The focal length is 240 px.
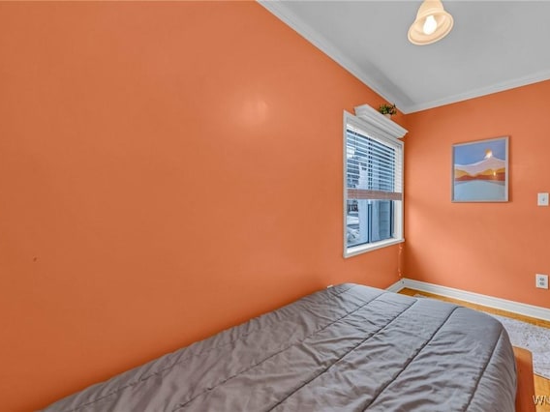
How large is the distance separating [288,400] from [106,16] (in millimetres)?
1523

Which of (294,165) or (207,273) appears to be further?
(294,165)

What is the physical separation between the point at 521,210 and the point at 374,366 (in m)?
2.75

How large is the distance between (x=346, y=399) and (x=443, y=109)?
338 centimetres

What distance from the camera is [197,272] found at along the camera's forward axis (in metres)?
1.21

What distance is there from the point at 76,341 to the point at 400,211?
337 centimetres

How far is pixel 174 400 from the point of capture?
2.48 ft

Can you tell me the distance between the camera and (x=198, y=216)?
1223 mm

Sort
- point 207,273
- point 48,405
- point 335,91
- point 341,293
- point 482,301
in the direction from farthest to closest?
point 482,301 → point 335,91 → point 341,293 → point 207,273 → point 48,405

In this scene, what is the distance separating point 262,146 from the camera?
1524 millimetres

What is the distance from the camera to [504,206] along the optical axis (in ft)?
8.42

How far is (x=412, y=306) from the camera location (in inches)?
55.3

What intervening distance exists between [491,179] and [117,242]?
346 centimetres

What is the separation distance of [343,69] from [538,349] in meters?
2.83

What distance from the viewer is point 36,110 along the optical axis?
82 centimetres

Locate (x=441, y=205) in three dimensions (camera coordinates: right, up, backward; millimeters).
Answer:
(2078, 6, -2984)

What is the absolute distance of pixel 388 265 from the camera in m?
2.98

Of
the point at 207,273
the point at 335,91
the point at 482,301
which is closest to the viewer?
the point at 207,273

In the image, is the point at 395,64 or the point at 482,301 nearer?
the point at 395,64

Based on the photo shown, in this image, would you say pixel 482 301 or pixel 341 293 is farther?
pixel 482 301

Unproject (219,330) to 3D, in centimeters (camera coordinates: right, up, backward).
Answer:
(-29, -66, -130)

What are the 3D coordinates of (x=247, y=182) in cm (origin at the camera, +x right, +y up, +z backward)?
(-16, 14, -144)

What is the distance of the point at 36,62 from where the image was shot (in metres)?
0.82
